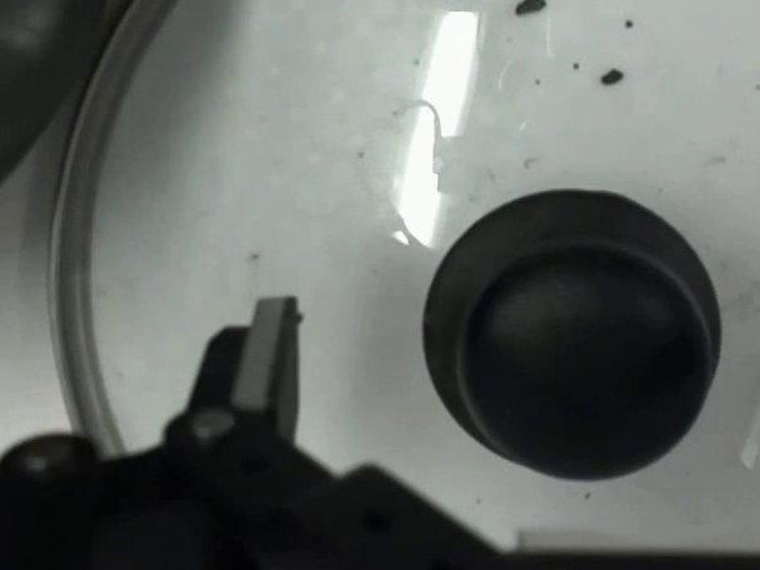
Operator: Suppose the wrist-camera picture is spun 180 degrees. Of the lid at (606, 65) or the dark knob, which ends up closer to the image's top?
[a] the dark knob
[b] the lid
Robot: a
Operator: Going by the picture, should the dark knob be shifted left or right to make it less off-centre?
[a] left
[b] right
Robot: a
